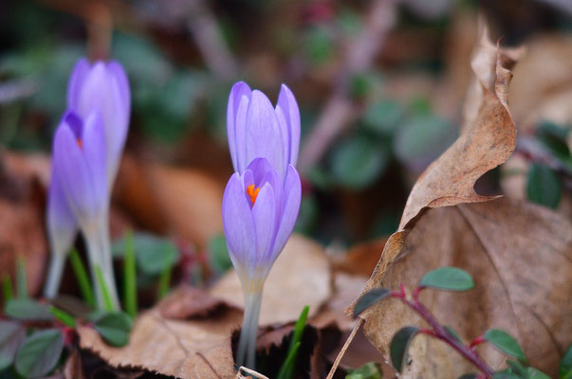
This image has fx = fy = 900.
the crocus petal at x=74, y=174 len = 34 millimetres.
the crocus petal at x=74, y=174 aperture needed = 11 millimetres.
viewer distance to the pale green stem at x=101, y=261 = 318 millimetres.
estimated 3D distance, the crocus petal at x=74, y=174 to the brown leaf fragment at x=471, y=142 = 126 millimetres.
